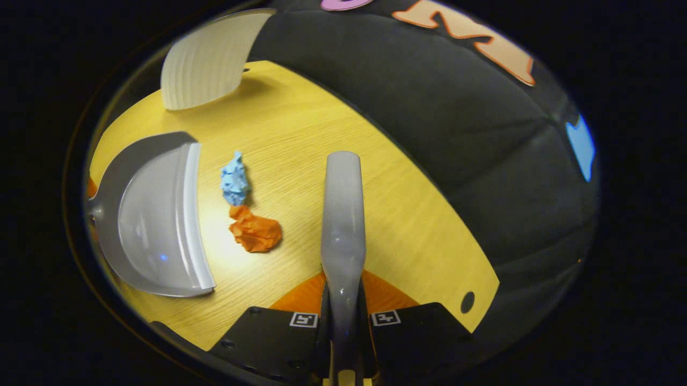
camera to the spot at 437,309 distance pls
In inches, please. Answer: 2.3 in
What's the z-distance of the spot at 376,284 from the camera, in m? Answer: 0.101 m
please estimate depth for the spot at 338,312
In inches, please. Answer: 3.3 in
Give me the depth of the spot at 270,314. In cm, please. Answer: 6.0 cm
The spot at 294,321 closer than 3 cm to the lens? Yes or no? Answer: No
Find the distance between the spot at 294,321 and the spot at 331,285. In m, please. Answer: 0.042 m
